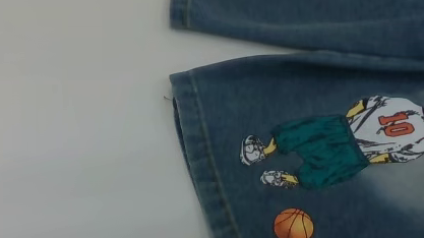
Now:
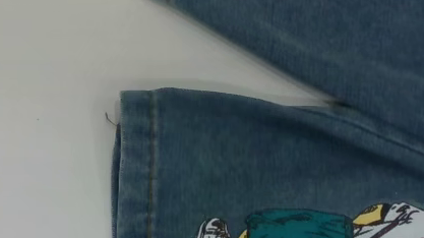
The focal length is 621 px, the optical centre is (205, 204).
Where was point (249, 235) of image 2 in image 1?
[276, 140]
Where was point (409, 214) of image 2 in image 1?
[383, 100]
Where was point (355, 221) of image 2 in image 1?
[347, 115]
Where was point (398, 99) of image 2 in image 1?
[352, 38]
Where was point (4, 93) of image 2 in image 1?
[98, 101]
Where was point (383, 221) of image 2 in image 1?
[366, 108]
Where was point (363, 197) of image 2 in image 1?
[347, 100]
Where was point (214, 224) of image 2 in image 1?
[250, 139]
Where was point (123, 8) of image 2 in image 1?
[158, 40]
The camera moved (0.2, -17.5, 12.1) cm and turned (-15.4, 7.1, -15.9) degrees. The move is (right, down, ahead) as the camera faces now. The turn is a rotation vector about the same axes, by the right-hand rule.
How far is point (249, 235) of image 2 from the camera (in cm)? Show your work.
Same point in image 1: (276, 140)
Lens distortion: small
With the camera's turn undone = (276, 140) rotated by (15.4, -7.1, 15.9) degrees = (241, -22)
Shift in y = -22 − 235 = -257 px
Pixels from centre = -22 − 204 = -226 px
Depth = (focal length × move down − pixels from centre × move ahead) / shift = (621 × (-17.5) − (-226) × 12.1) / (-257) = (-10867.5 − (-2734.6)) / (-257) = -8132.9 / (-257) = 31.6 cm
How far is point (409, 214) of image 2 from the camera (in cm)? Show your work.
Same point in image 1: (383, 100)
Lens distortion: small
With the camera's turn undone = (383, 100) rotated by (15.4, -7.1, 15.9) degrees = (359, -29)
Shift in y = -29 − 214 = -243 px
Pixels from centre = -29 − 204 = -233 px
Depth = (focal length × move down − pixels from centre × move ahead) / shift = (621 × (-17.5) − (-233) × 12.1) / (-243) = (-10867.5 − (-2819.3)) / (-243) = -8048.2 / (-243) = 33.1 cm
